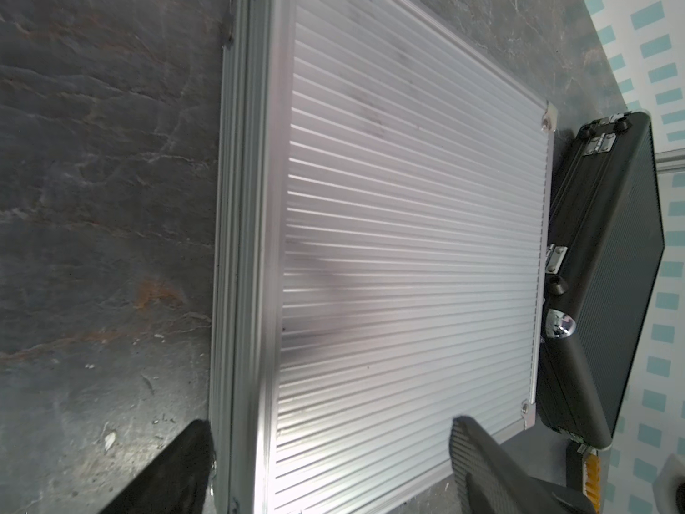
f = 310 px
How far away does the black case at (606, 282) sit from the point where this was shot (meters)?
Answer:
0.274
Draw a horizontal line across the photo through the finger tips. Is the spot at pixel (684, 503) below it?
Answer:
yes
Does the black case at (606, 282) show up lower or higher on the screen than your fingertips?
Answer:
higher
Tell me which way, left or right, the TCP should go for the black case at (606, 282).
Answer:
right
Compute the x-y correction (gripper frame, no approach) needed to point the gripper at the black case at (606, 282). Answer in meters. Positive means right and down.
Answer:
[0.249, 0.050]
